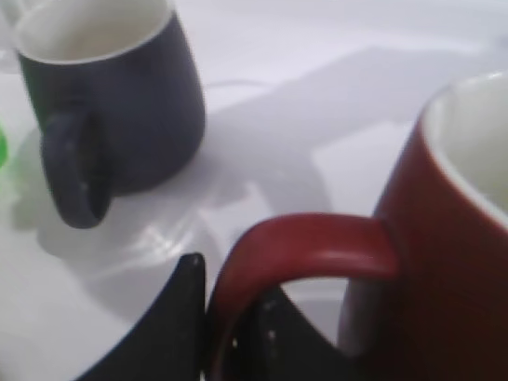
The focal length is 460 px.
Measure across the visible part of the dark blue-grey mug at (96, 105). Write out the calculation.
True span: about 8.1 cm
Edge pixels: (36, 119), (199, 82)
Span in the image = sqrt((199 - 36)^2 + (119 - 82)^2) = 167 px
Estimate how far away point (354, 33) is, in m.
0.329
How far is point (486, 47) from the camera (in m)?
0.298
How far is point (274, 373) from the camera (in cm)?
6.8
